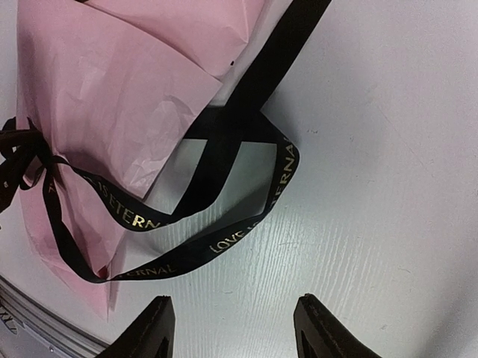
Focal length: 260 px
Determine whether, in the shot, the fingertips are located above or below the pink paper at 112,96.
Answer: The fingertips appear below the pink paper at 112,96 in the shot.
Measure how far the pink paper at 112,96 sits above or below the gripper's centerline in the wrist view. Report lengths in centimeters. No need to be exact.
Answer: That's 7 centimeters up, gripper frame.
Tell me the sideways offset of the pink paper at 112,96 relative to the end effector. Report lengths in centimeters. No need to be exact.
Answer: My estimate is 9 centimeters left.
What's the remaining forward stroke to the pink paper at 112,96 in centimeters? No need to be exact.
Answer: 11 centimeters.
